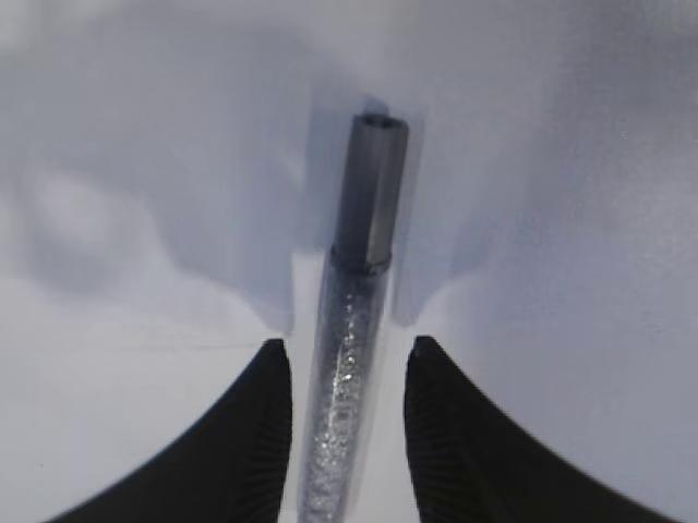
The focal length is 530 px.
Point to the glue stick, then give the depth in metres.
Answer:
(347, 404), 0.138 metres

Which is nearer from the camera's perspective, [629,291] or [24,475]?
[629,291]

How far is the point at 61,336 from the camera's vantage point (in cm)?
13.7

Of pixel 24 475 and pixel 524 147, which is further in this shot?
pixel 24 475

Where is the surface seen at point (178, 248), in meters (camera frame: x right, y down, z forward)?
(-0.041, 0.002, 0.126)

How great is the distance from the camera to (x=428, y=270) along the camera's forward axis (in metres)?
0.130

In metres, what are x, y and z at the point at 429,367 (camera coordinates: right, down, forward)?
(0.015, 0.024, 0.100)

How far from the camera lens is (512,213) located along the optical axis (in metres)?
0.124

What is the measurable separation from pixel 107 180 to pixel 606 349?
0.130m

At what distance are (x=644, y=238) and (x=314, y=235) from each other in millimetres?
78

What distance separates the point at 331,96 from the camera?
0.111 metres

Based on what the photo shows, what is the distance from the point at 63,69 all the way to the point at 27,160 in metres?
0.023

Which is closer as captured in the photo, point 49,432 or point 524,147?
point 524,147

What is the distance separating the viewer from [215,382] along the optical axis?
14.6 cm

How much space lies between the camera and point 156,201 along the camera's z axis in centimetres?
12.1

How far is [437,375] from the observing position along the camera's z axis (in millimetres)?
97

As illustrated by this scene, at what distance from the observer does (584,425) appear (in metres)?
0.155

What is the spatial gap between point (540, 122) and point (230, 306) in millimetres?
84
